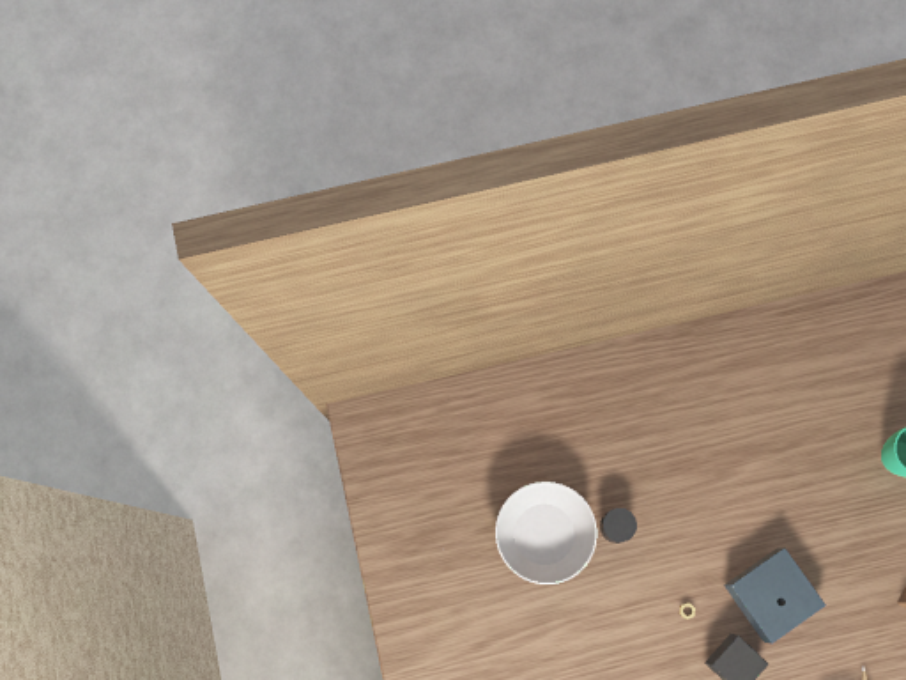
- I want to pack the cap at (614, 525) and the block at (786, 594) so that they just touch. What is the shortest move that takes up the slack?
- Approx. 9 cm
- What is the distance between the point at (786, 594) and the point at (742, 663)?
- Approx. 7 cm
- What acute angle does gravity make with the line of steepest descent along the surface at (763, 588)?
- Approx. 90 deg
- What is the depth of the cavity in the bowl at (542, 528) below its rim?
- Approx. 3 cm
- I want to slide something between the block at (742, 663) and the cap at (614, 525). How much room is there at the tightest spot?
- Approx. 12 cm
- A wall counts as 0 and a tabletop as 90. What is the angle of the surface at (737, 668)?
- Approx. 90 deg
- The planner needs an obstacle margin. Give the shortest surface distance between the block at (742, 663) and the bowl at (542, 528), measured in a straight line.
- Approx. 14 cm
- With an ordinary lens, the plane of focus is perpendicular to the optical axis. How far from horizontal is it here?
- Approx. 12 deg
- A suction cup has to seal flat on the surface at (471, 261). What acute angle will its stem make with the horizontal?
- Approx. 0 deg
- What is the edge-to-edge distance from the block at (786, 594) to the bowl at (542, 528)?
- Approx. 12 cm
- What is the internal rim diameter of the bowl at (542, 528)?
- Approx. 9 cm
